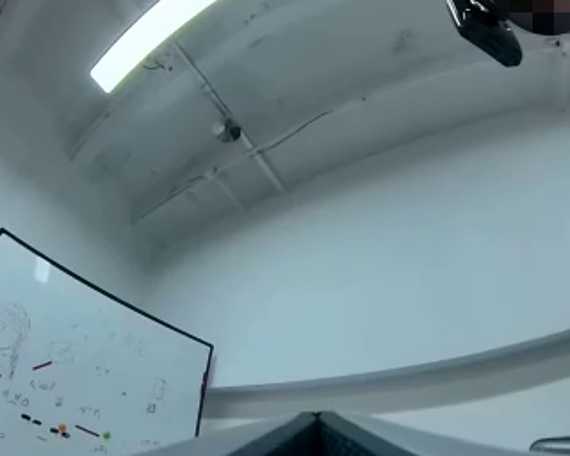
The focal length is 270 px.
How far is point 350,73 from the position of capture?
1785 mm

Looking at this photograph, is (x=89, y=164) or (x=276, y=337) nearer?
(x=276, y=337)

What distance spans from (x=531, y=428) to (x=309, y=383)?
3.079ft

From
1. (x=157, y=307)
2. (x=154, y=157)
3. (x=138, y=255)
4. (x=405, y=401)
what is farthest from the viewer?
(x=138, y=255)

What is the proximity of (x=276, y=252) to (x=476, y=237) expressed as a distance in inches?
45.90

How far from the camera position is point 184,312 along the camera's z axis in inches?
73.40

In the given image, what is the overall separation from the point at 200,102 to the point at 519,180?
2.19 m

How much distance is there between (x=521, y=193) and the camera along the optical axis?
3.544ft

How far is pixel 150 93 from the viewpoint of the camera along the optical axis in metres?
1.88

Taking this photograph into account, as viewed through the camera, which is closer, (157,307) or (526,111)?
(526,111)

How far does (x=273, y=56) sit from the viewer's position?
1.78 m

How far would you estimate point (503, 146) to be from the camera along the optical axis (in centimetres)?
134.1

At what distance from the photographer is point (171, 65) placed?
5.709 ft

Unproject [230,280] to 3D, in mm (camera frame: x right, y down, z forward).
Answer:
(-380, 358, 1817)

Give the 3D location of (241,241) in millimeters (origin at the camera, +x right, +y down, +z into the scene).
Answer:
(-339, 100, 2073)

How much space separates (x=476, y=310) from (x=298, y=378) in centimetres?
81.1

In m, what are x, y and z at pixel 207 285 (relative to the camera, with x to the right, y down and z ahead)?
(-0.580, 0.419, 1.927)

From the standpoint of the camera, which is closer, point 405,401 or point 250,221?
point 405,401

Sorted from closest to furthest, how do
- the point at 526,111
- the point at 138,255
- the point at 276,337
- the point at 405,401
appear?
the point at 405,401, the point at 276,337, the point at 526,111, the point at 138,255

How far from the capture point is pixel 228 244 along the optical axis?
2143 mm

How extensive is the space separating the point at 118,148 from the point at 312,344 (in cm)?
244.7

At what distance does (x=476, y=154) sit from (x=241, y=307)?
5.685 ft

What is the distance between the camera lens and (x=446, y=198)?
131.6 cm
